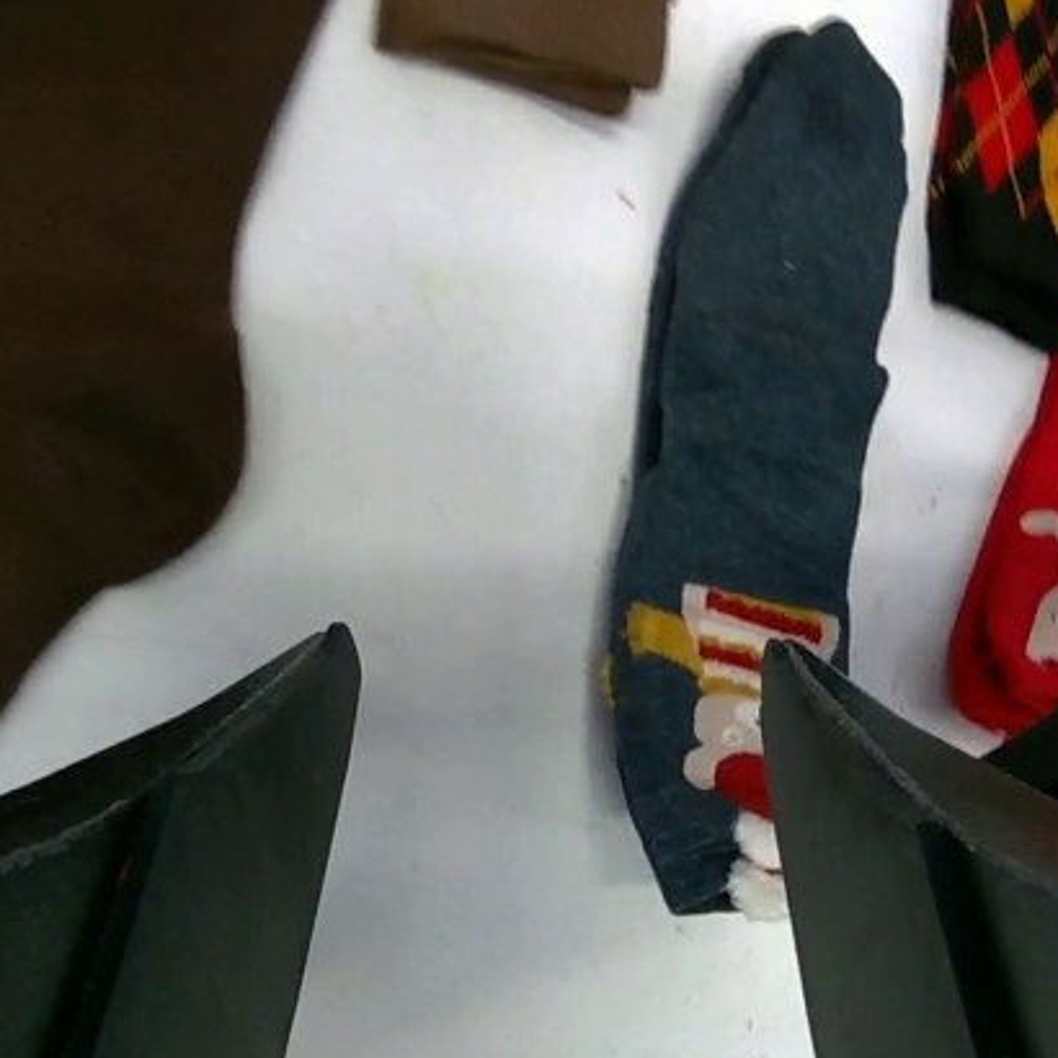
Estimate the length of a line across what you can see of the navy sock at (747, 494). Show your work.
Actual size ≈ 23.5 cm
Edge pixels: (692, 911), (808, 36)
Apparent size = √((808 - 692)² + (911 - 36)²) = 883 px
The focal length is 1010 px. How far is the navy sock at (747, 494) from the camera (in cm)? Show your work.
Distance = focal length · actual size / apparent size = 1010 · 23.5 / 883 = 26.9 cm
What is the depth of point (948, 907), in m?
0.07
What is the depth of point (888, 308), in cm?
31.2
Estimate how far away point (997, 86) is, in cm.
33.6
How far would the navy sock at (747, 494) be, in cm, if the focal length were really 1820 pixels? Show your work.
Distance = focal length · actual size / apparent size = 1820 · 23.5 / 883 = 48.4 cm
